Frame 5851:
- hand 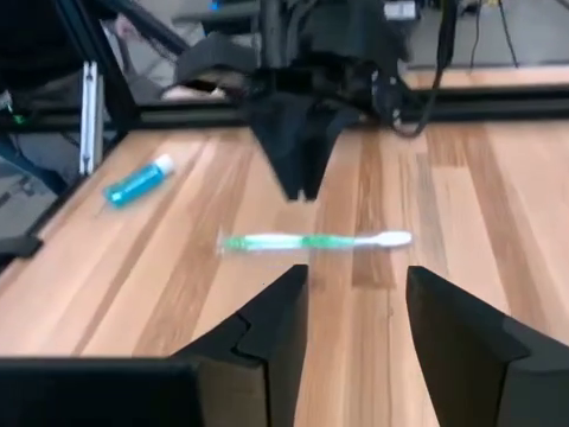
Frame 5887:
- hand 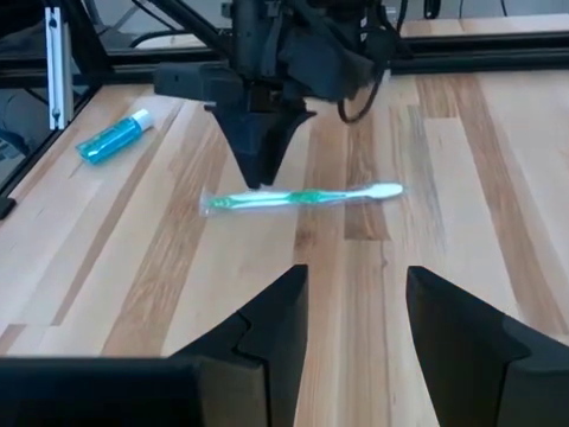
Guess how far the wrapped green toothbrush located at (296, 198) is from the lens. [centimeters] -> 37.8
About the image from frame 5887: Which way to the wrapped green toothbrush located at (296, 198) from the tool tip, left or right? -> left
